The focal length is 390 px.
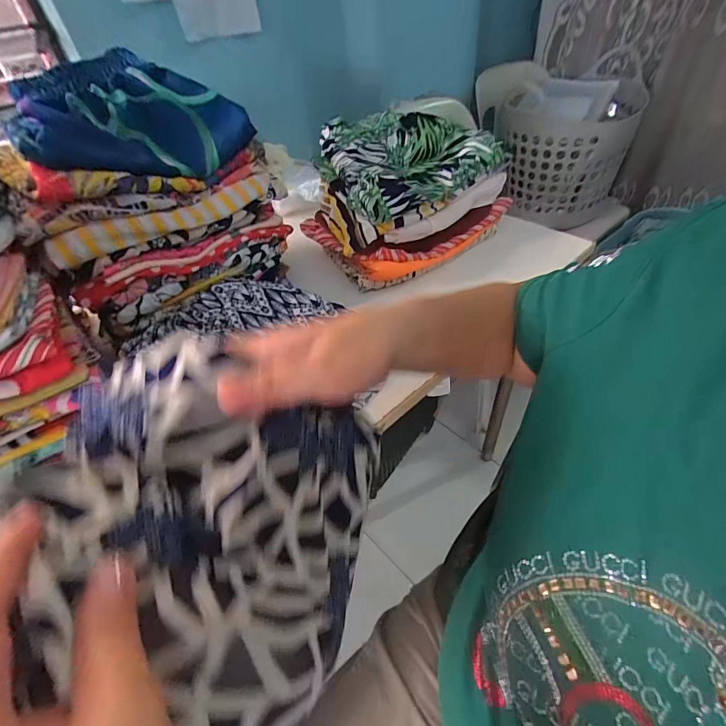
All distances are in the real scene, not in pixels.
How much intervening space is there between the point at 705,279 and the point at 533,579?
191 millimetres

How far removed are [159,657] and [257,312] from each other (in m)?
0.354

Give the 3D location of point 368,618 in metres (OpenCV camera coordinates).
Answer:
(0.012, 0.575, 0.878)

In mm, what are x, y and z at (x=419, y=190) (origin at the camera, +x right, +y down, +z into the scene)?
(78, -237, 537)

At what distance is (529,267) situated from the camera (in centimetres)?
65.6

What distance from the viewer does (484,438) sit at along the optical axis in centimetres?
113.2

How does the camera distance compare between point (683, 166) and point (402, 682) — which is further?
point (683, 166)

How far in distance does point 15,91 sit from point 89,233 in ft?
0.570

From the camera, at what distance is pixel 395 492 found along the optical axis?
1.126 m

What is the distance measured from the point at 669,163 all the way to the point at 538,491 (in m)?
1.272

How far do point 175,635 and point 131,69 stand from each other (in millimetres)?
555

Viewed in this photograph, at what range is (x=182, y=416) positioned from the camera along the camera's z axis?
206 millimetres

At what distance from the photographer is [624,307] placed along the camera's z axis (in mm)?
248

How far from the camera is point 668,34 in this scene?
1.013 metres

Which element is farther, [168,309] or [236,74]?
[236,74]

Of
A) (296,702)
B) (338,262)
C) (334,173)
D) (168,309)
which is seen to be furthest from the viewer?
(338,262)

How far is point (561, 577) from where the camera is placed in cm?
22.2

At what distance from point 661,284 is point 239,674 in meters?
0.302

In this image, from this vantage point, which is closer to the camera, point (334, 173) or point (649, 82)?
point (334, 173)

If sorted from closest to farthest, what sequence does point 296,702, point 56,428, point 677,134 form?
point 296,702 → point 56,428 → point 677,134

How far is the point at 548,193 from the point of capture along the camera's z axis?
1.127 metres

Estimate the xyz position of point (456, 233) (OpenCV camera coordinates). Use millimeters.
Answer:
(143, -197, 597)

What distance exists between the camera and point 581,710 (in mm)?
201
